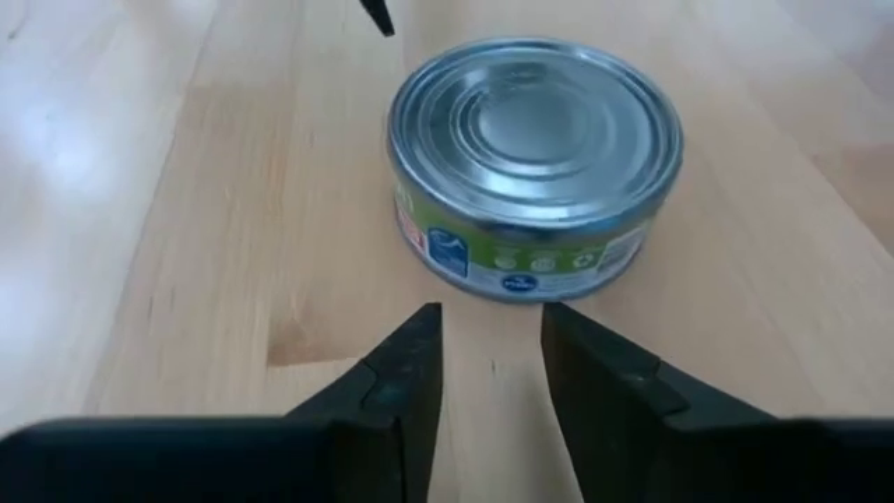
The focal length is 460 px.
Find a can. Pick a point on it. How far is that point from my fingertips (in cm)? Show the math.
Where the fingertips would meet: at (491, 330), depth ≈ 10.9 cm
Can: at (535, 161), depth ≈ 11.7 cm
Forward = object depth − fingertip depth = 11.7 − 10.9 = 0.8 cm
Right of the fingertips ≈ 1.2 cm
Down from the fingertips ≈ -4.2 cm
Straight-line distance = √(forward² + right² + down²) = √(0.8² + 1.2² + (-4.2)²) = 4.4 cm
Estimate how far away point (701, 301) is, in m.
0.138
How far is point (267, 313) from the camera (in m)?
0.137
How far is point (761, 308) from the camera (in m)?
0.136
